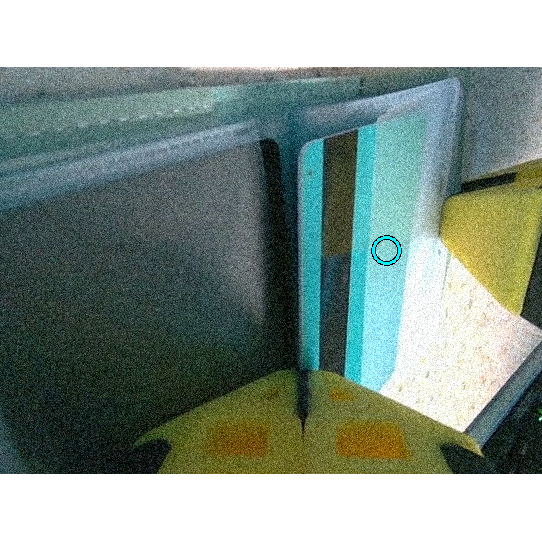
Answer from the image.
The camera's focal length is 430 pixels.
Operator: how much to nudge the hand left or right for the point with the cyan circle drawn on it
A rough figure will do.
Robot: Right: 2 cm
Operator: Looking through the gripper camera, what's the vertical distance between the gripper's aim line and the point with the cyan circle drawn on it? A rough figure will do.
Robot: Up: 2 cm
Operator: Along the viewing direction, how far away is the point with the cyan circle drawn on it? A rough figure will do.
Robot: 11 cm
